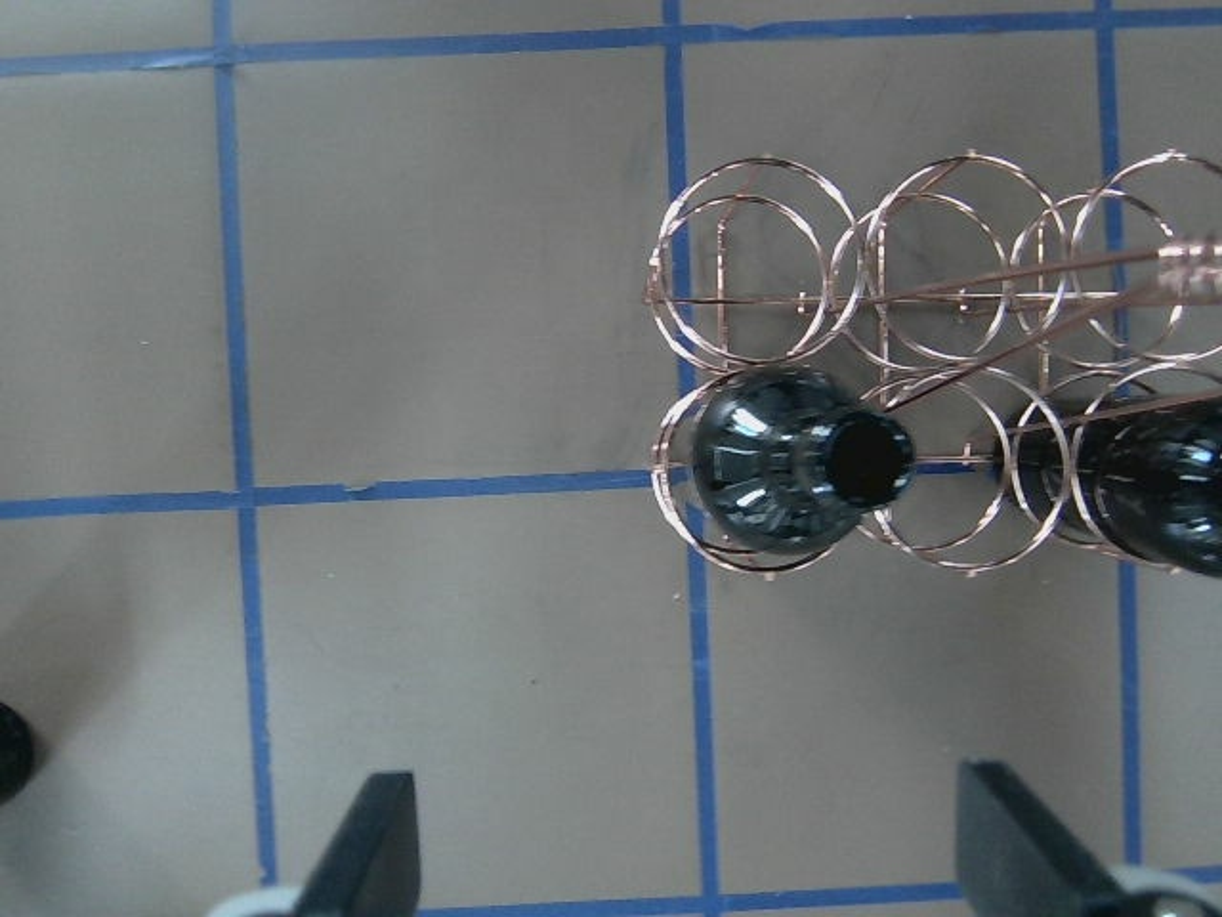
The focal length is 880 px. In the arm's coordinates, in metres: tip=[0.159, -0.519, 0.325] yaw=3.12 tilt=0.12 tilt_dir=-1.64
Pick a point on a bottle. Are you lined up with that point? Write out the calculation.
Bottle: at (833, 469)
Where the gripper would land: (637, 579)
Offset right in the image: about 0.045 m
Offset up in the image: about 0.057 m
Image right, in the arm's axes = (cos(yaw), sin(yaw)) = (cos(3.12), sin(3.12)) = (-1.000, 0.022)
Image up, in the arm's axes = (-sin(yaw), cos(yaw)) = (-0.022, -1.000)
Move = offset right * image right + offset up * image up = 0.045 * (-1.000, 0.022) + 0.057 * (-0.022, -1.000) = (-0.046, -0.056) m
New position = tip + move = (0.159, -0.519) + (-0.046, -0.056) = (0.113, -0.575) m
Length of the move = sqrt((-0.046)^2 + (-0.056)^2) = 0.072 m
Lined up (within 0.02 m)? 0.072 >= 0.02, so no
